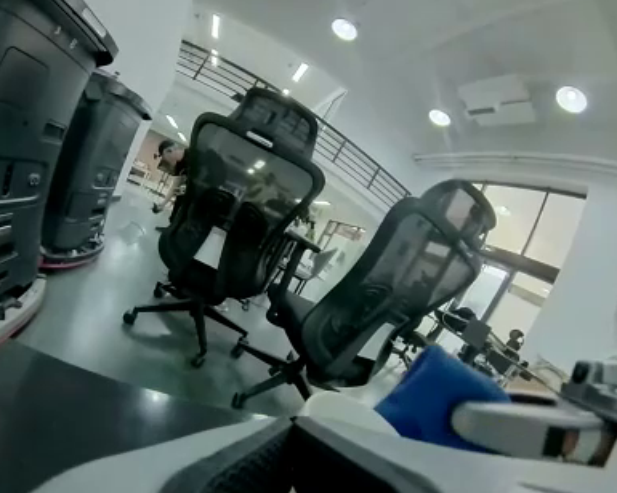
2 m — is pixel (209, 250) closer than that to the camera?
Yes

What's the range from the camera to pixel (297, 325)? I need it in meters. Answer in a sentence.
The camera is separated from pixel (297, 325) by 0.811 m.

